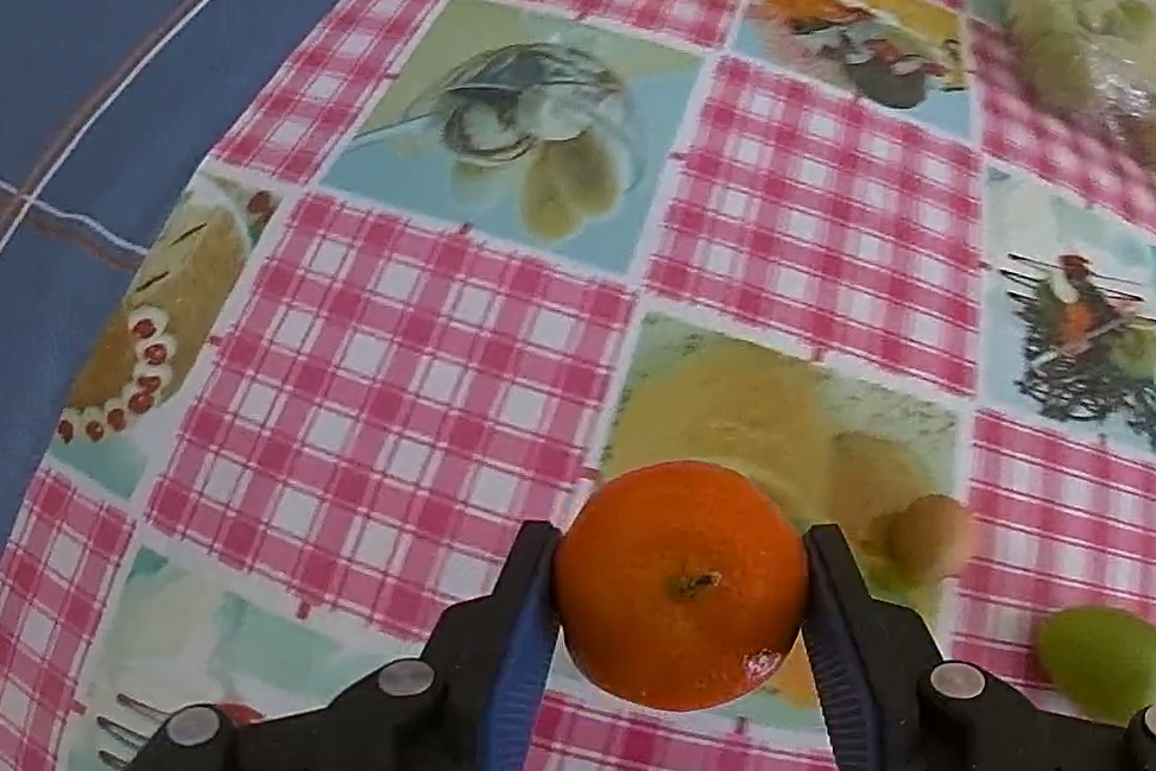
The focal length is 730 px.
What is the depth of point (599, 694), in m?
0.178
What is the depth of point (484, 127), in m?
0.254
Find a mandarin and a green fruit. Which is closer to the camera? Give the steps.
Mandarin: at (675, 570), depth: about 9.6 cm
Green fruit: at (1111, 662), depth: about 17.7 cm
Depths: 9.6 < 17.7
Closer to the camera: mandarin
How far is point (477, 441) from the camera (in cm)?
20.4
